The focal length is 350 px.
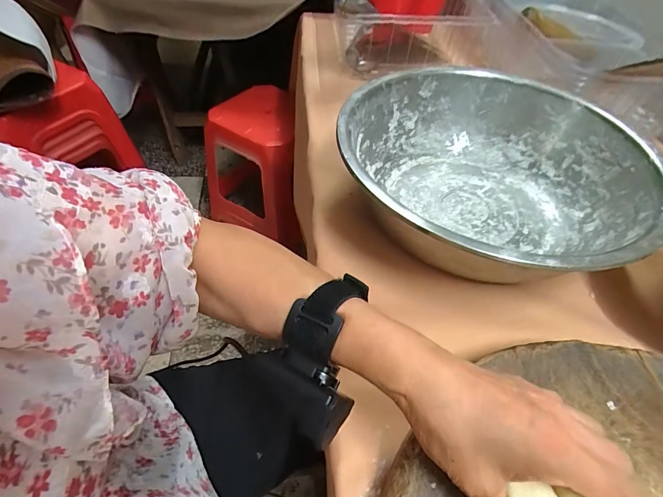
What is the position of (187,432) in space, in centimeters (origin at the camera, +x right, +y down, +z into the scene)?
(-14.2, 18.2, 34.3)

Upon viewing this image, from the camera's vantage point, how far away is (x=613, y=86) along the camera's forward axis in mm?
506

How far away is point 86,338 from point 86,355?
1.4 cm

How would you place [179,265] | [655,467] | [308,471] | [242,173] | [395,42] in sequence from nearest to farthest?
[179,265], [655,467], [395,42], [308,471], [242,173]

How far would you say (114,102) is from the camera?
1.08m

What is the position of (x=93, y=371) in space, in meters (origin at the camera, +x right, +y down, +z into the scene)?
(-0.124, 0.064, 0.181)

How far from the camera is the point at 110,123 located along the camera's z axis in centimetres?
98.4

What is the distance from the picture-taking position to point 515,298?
36.4 centimetres

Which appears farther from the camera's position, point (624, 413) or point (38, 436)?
point (624, 413)

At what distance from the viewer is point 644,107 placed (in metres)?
0.60

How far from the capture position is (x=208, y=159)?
3.664 feet

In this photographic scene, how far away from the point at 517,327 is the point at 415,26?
0.54 metres

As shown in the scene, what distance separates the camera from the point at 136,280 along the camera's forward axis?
216 mm

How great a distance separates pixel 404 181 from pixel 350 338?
1.090 feet

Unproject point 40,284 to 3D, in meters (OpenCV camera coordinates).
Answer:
(-0.112, 0.014, 0.136)

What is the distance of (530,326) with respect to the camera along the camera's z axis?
0.35 m

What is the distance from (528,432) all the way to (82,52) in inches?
48.39

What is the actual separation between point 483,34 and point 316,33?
14.79 inches

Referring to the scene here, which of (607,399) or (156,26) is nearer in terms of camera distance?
(607,399)

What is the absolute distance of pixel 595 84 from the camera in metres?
0.50

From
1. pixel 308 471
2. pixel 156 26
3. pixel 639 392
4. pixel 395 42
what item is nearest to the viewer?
pixel 639 392

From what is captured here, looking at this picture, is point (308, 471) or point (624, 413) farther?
point (308, 471)

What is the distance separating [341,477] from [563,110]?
1.660ft
